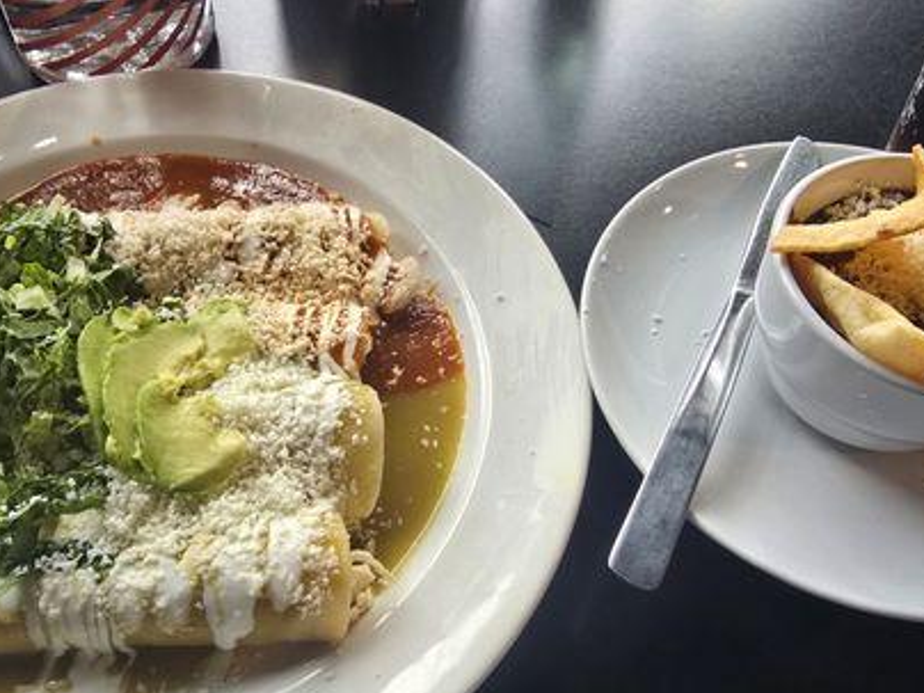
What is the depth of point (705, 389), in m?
0.290
